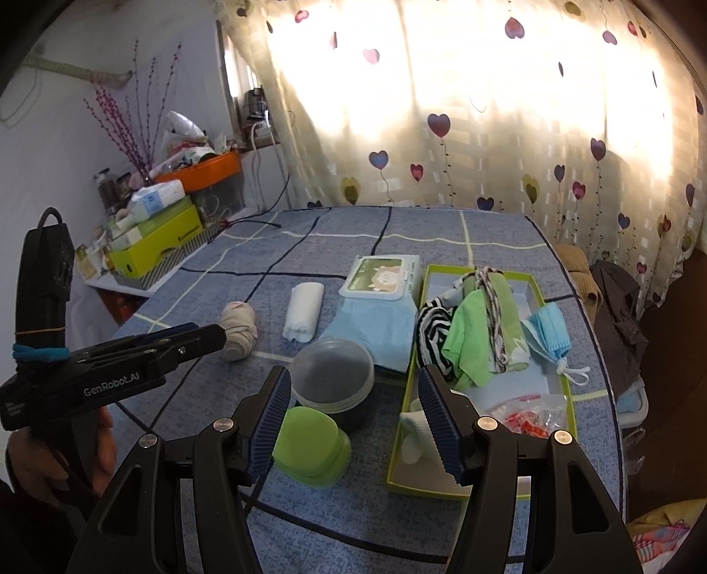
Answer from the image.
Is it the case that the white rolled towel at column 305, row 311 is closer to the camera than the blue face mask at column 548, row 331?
no
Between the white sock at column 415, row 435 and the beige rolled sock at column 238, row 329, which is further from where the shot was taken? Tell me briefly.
The farther one is the beige rolled sock.
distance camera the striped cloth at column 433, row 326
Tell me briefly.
That's 248 mm.
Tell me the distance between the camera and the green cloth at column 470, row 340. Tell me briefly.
It's 229 mm away.
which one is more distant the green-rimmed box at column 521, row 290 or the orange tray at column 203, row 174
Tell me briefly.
The orange tray lies farther out.
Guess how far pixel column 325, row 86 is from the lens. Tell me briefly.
I'd estimate 518 mm.
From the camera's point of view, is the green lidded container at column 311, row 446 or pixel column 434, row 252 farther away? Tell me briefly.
Pixel column 434, row 252, by depth.
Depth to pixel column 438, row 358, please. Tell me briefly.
About 237 mm from the camera.
